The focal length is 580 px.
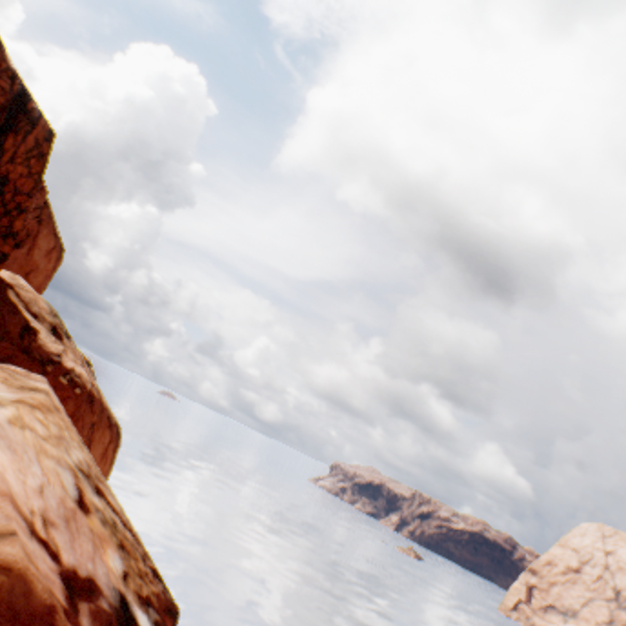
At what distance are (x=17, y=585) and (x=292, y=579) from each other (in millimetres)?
83693

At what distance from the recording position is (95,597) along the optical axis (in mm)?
7199

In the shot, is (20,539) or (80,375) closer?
(20,539)

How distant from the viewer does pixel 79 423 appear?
21.2m

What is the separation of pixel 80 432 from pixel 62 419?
41.0 feet

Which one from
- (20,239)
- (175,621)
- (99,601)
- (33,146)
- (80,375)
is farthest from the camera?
(20,239)

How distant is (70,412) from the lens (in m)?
20.2

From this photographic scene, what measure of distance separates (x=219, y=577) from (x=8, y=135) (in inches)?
2427

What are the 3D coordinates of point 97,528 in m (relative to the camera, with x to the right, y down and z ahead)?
(-2.93, 2.79, 8.47)

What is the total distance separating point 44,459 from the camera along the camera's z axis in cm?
829

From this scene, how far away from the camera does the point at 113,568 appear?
8151 millimetres

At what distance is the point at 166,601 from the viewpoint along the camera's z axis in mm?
9129

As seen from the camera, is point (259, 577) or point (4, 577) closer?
point (4, 577)

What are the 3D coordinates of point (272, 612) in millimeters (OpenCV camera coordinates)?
(-4303, 29565, 66123)

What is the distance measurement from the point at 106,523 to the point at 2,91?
12.2m

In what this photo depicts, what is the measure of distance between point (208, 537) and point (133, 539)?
7889 cm

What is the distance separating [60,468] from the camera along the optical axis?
28.3 feet

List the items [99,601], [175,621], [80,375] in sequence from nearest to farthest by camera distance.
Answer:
[99,601] < [175,621] < [80,375]

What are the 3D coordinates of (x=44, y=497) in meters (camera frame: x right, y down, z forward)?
(-3.29, 2.15, 7.56)

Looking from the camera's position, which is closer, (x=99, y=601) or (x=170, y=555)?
(x=99, y=601)

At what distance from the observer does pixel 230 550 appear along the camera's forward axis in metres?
82.6

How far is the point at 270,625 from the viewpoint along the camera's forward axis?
62019 millimetres

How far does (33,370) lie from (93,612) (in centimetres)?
1399
